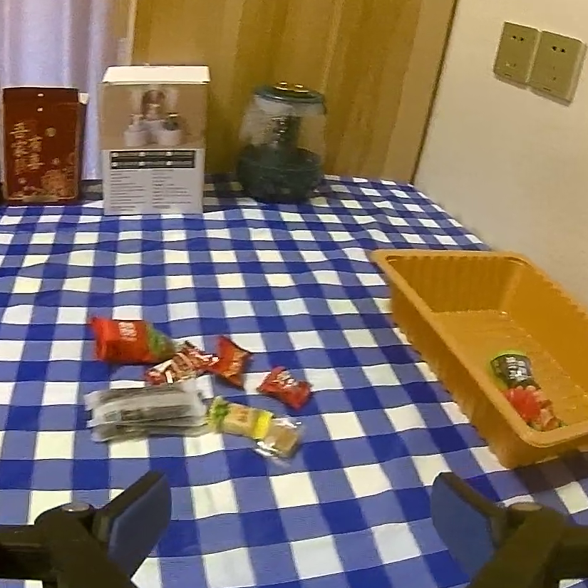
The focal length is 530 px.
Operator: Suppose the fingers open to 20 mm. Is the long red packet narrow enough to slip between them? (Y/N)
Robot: N
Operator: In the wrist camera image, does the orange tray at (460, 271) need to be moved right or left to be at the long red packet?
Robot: Left
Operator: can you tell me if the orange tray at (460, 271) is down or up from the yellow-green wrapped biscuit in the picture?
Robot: Up
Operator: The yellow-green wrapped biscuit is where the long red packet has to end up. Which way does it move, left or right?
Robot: Right
